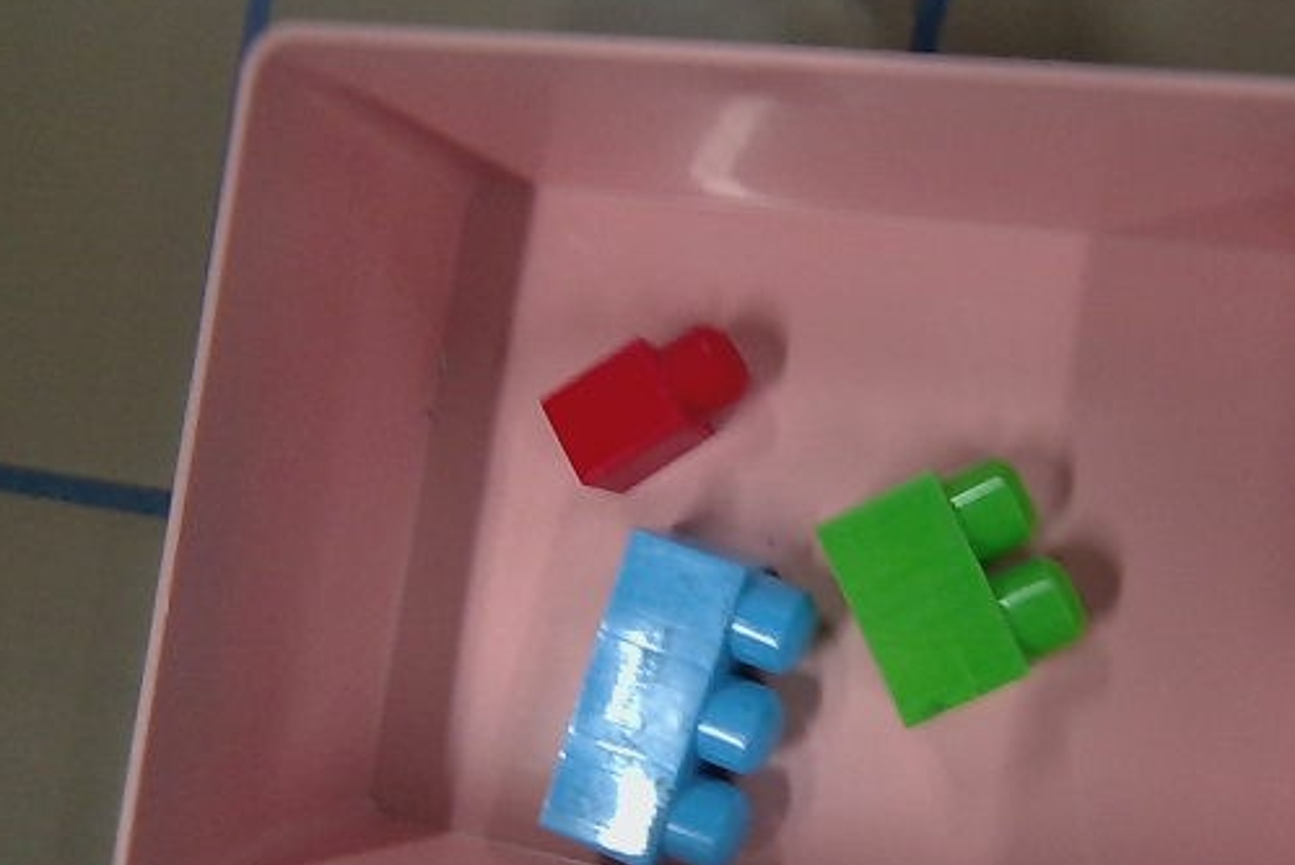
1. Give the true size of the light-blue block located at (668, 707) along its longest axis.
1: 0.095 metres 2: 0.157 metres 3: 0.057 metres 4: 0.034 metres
1: 0.095 metres
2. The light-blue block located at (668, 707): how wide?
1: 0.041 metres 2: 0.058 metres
2: 0.058 metres
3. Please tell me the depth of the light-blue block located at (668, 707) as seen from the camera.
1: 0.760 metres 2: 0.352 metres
2: 0.352 metres
